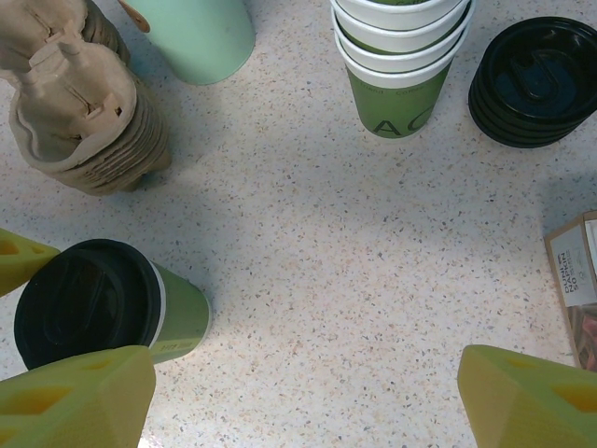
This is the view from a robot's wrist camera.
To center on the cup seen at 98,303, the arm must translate left.
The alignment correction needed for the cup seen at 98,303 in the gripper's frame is 5 inches to the left and 2 inches down.
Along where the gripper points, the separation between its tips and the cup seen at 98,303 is 4 inches.
